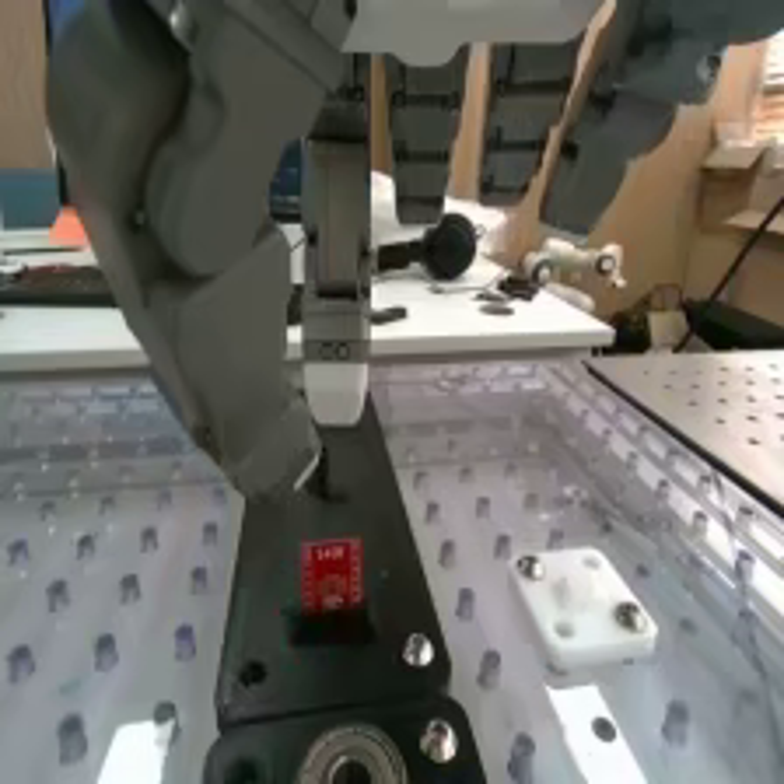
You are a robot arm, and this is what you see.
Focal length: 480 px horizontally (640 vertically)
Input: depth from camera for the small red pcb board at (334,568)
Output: approximately 6.1 inches
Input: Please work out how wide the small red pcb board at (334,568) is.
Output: approximately 0.8 inches
